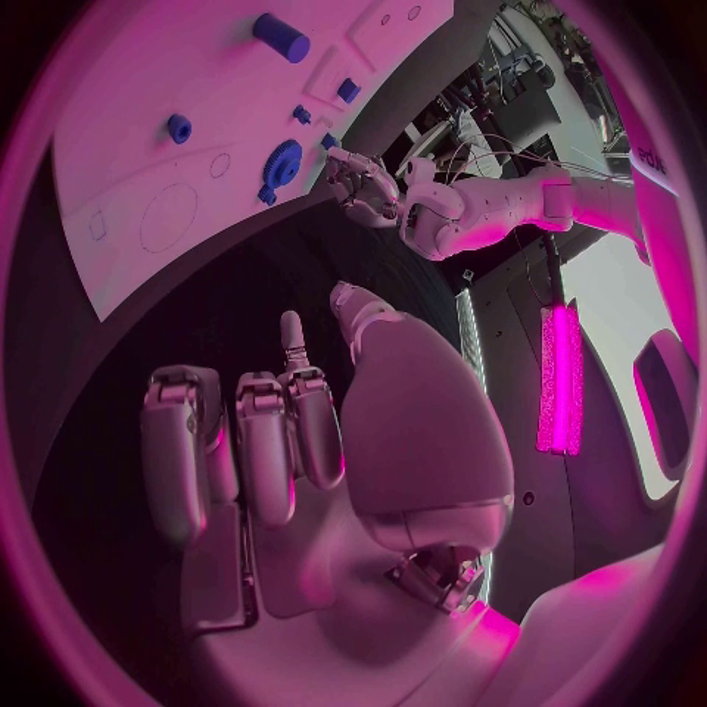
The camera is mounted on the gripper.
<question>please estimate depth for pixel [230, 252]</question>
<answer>Approx. 11.4 inches</answer>
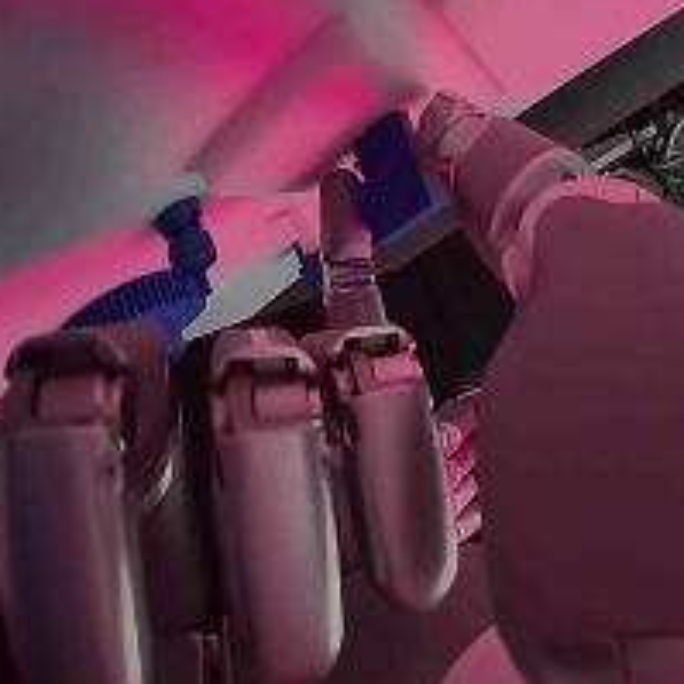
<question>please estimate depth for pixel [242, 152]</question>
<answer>Approx. 4.2 inches</answer>
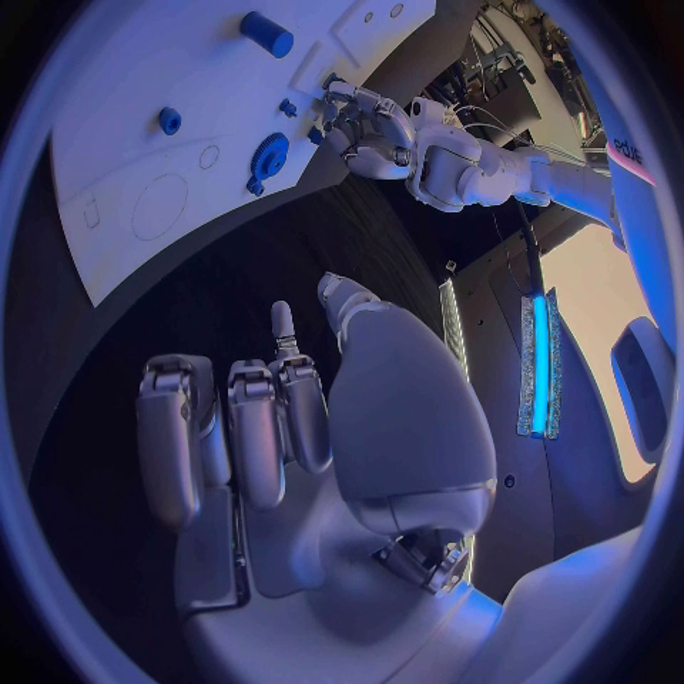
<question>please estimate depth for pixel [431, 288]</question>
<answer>Approx. 96.3 inches</answer>
